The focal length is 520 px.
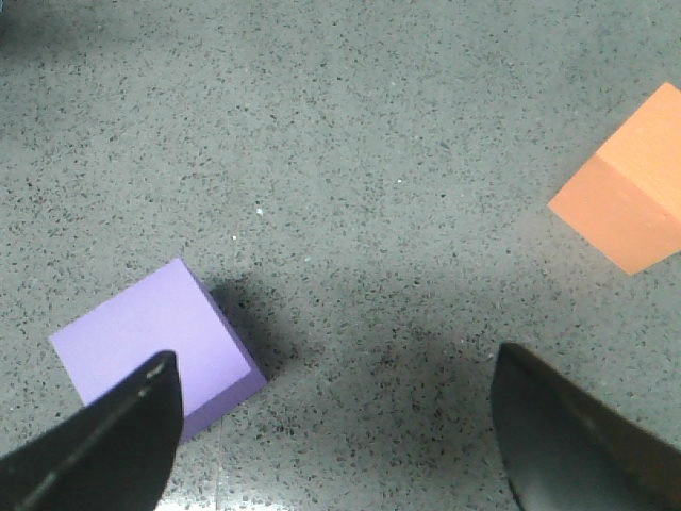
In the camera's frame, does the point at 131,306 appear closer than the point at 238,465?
Yes

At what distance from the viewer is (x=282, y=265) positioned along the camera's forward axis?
0.954 ft

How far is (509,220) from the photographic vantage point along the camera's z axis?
303 millimetres

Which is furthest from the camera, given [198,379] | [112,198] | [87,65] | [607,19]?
[607,19]

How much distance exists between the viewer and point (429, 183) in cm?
31.0

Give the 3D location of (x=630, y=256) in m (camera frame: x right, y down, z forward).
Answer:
(0.156, 0.007, 0.281)

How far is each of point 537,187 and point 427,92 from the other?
0.296 ft

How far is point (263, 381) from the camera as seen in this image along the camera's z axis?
260 mm

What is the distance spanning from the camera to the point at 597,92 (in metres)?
0.334

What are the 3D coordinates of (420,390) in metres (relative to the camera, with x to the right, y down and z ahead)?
(0.043, 0.076, 0.271)

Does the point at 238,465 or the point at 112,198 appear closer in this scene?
the point at 238,465

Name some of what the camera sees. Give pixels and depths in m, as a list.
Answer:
- orange cube (628, 196): 0.252 m

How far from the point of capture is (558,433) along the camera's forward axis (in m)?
0.087

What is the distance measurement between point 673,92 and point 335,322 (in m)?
0.205

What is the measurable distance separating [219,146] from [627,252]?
0.773 feet

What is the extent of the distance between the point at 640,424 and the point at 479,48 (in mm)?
239

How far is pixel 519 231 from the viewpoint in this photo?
11.85 inches

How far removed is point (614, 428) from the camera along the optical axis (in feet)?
0.267
